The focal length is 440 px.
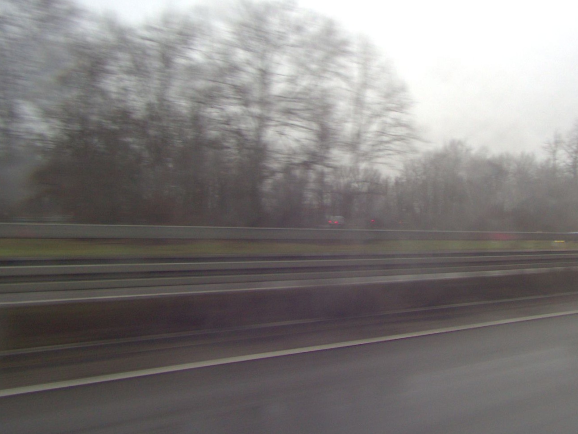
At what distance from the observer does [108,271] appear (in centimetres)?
623

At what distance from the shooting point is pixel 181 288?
6655 millimetres

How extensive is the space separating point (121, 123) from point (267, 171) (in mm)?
10594

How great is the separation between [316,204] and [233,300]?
36.7 meters

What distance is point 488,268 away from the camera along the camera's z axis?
10461 millimetres

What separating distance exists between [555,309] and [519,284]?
171cm

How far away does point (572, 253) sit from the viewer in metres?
10.5

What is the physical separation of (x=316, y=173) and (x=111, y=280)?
22.4 m

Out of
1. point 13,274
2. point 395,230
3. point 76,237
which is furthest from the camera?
point 395,230

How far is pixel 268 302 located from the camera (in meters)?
7.27

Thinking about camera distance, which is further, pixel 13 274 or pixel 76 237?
pixel 76 237

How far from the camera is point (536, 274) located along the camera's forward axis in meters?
8.96

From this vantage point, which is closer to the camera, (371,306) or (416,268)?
(371,306)

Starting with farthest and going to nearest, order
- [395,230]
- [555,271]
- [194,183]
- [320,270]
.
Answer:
[194,183]
[555,271]
[395,230]
[320,270]

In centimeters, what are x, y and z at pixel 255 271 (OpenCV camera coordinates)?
(-50, 83, 705)

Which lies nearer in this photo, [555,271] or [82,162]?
[555,271]

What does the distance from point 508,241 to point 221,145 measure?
80.3 feet

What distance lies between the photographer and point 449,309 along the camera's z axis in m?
7.35

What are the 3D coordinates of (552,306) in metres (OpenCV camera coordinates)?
(4.88, 1.59, 7.61)

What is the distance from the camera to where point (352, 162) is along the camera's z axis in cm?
3610

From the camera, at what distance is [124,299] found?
278 inches

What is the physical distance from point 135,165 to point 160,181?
3802 mm

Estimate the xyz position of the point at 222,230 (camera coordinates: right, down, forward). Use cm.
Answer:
(-102, 21, 701)
